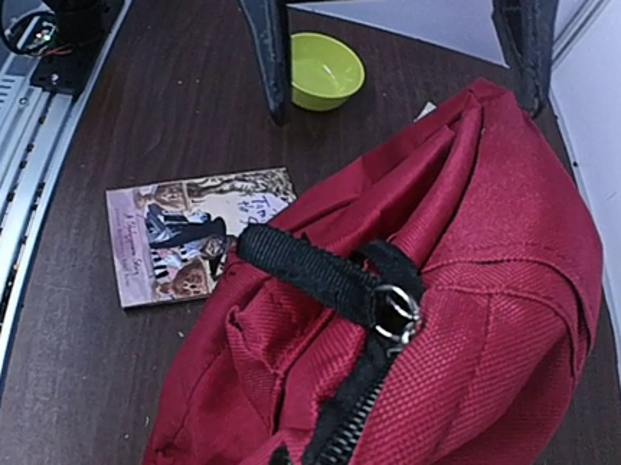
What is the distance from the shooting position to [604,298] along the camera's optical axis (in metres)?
0.596

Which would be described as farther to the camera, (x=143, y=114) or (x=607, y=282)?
(x=607, y=282)

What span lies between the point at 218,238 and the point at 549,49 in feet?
1.236

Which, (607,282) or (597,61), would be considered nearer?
(607,282)

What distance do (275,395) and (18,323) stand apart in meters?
0.382

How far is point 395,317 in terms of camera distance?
3.67 inches

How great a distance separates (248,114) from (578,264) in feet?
1.643

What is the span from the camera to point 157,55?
57.6 centimetres

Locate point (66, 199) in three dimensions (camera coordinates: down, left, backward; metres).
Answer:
(-0.031, 0.248, -0.456)

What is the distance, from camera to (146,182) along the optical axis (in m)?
0.492

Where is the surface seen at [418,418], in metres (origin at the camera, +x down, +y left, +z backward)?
(0.030, -0.018, -0.075)

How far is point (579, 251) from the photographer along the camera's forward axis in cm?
11.6

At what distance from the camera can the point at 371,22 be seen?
0.751 meters

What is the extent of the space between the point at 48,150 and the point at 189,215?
6.99 inches

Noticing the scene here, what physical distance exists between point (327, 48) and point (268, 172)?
0.197 metres

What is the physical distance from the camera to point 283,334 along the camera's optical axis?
0.122 meters

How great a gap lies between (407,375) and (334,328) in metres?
0.029

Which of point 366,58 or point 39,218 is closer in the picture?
point 39,218

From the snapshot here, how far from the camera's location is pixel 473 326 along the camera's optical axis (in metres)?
0.090

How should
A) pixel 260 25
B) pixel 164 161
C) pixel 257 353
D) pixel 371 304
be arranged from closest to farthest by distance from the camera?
pixel 371 304 < pixel 257 353 < pixel 260 25 < pixel 164 161

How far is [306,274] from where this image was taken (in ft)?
0.361

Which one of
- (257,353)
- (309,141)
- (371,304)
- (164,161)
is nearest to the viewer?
(371,304)

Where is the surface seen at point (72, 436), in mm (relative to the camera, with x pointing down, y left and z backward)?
(177, 201, -360)
